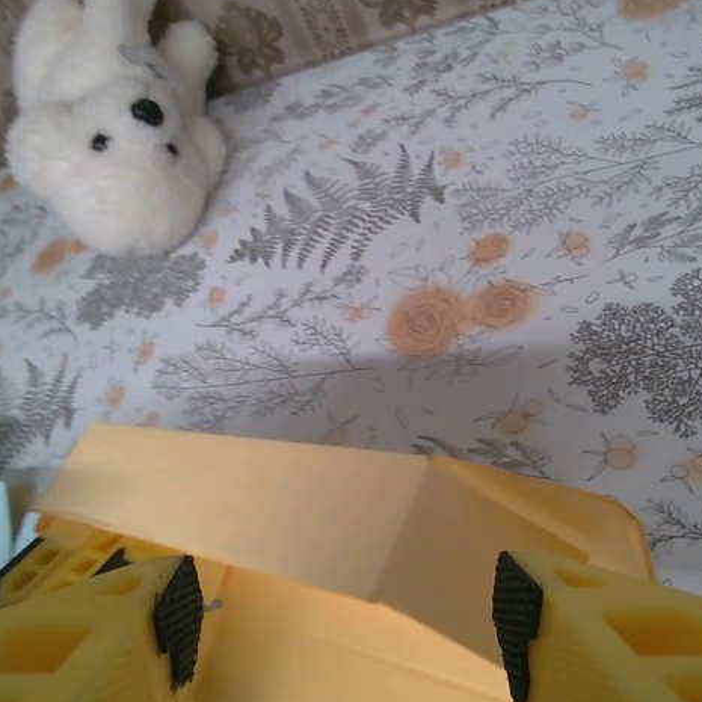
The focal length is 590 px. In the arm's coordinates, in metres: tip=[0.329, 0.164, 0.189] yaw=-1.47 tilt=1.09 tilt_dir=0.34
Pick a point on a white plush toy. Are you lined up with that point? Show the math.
White plush toy: at (113, 141)
Spot straight below the gripper: (446, 632)
Gap right in the image ≈ -0.192 m
Gap up in the image ≈ 0.312 m
Image right, in the arm's axes = (cos(yaw), sin(yaw)) = (cos(-1.47), sin(-1.47)) = (0.101, -0.995)
Image up, in the arm's axes = (-sin(yaw), cos(yaw)) = (0.995, 0.101)
Move = gap right × image right + gap up × image up = -0.192 × (0.101, -0.995) + 0.312 × (0.995, 0.101) = (0.291, 0.223) m
New position = tip + move = (0.329, 0.164) + (0.291, 0.223) = (0.620, 0.387) m
Length of the move = √(0.291² + 0.223²) = 0.367 m
Lined up (within 0.02 m)? 0.367 ≥ 0.02, so no
